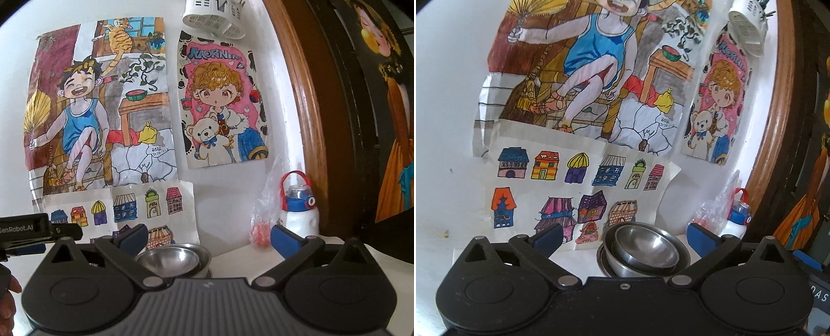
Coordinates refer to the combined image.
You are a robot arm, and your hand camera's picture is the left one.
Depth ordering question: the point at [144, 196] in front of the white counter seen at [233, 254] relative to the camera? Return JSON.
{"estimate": true}
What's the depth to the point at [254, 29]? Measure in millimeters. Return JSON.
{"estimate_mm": 525}
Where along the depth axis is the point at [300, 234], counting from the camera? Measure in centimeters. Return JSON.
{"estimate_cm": 44.2}
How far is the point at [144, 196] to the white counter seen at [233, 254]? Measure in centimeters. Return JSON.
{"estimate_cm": 27.9}
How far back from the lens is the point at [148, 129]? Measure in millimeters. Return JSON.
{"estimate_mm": 416}
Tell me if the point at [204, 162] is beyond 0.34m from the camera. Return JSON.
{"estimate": true}
